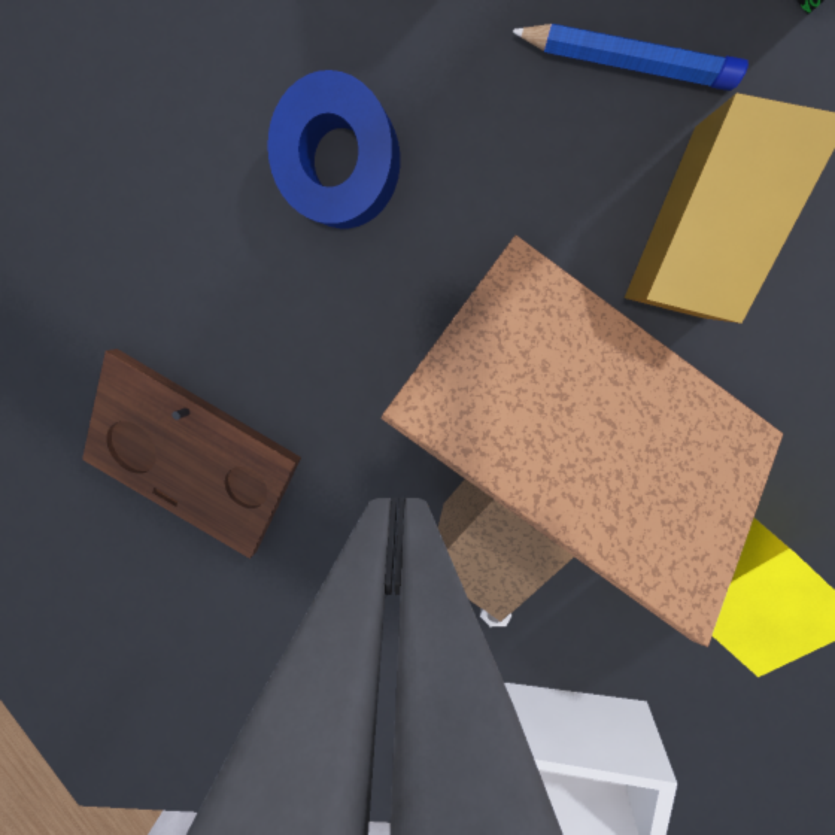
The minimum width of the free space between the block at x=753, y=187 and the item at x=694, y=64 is 0.013 metres.
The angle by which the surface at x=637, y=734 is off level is 90°.
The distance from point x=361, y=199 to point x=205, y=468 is 0.213 metres.
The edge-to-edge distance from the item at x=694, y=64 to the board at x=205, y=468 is 0.260 metres.
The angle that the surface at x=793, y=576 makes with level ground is 0°.
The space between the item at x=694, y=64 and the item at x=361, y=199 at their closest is 0.066 metres.
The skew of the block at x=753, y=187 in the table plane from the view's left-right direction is 76°.
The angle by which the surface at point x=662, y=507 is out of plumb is 52°.
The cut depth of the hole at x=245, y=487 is 0.004 metres.
